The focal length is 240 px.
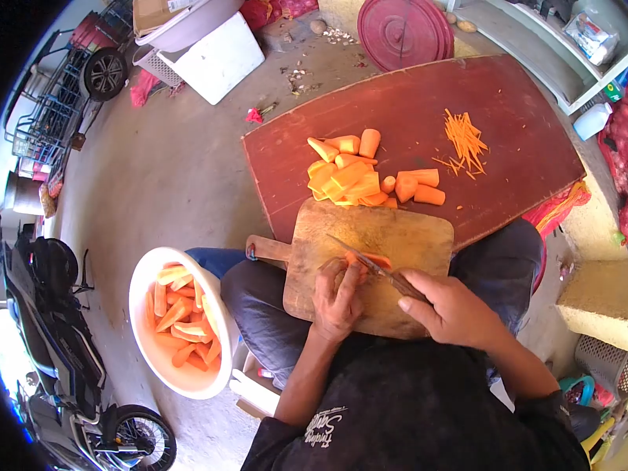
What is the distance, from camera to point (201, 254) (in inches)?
26.98

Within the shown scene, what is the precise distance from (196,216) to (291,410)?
946mm

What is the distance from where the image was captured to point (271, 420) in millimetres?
344

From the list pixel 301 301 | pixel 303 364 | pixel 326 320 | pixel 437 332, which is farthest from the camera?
pixel 301 301

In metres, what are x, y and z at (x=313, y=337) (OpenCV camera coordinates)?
(-0.004, 0.173, 0.387)

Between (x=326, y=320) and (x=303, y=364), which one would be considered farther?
(x=303, y=364)

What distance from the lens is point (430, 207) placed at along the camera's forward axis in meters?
0.42

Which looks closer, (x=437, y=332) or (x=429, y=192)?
(x=437, y=332)

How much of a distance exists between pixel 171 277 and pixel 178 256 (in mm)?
90

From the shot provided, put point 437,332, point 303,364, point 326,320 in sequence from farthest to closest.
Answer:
point 303,364
point 326,320
point 437,332

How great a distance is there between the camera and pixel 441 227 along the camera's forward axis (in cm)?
38.9

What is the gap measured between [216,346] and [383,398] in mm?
405

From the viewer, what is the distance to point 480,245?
0.46 m

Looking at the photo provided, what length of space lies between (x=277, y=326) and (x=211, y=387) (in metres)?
0.23

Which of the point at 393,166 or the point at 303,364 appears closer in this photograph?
the point at 303,364

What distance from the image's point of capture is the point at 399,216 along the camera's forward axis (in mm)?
410

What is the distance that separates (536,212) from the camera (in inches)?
17.91

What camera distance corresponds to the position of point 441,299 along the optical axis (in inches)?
9.32

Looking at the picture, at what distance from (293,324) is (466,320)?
30.5 cm

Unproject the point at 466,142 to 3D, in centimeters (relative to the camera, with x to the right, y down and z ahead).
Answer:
(31.3, -20.3, 40.6)

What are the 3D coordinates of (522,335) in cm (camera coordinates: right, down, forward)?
(86.2, 42.0, 65.4)

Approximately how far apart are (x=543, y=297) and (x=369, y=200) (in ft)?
3.21

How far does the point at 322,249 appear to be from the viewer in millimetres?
442
